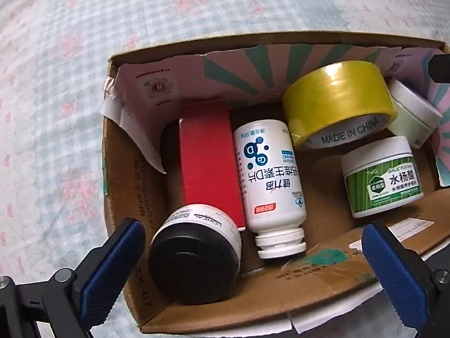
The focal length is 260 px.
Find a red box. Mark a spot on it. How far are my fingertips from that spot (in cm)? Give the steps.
Where the fingertips would meet: pixel (254, 217), depth ≈ 13.1 cm
Red box: pixel (209, 160), depth ≈ 19.7 cm
Ahead = object depth - fingertip depth = 19.7 - 13.1 = 6.6 cm
Right of the fingertips ≈ -3.5 cm
Down from the fingertips ≈ -2.7 cm
Straight-line distance = √(ahead² + right² + down²) = √(6.6² + (-3.5)² + (-2.7)²) = 7.9 cm
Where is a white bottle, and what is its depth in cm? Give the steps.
Position in the image: (271, 177)
Edge pixels: (261, 119), (281, 256)
Size in the image = √((281 - 261)² + (256 - 119)²) = 138 px
True size ≈ 10.9 cm
Depth = focal length × true size / size in the image = 260 × 10.9 / 138 = 20.5 cm
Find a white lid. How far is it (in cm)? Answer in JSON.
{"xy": [413, 112], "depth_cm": 21.9}
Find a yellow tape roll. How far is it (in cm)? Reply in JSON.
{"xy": [338, 103], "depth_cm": 17.9}
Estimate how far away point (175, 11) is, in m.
0.294
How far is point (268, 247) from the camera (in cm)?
18.9
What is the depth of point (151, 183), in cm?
18.8
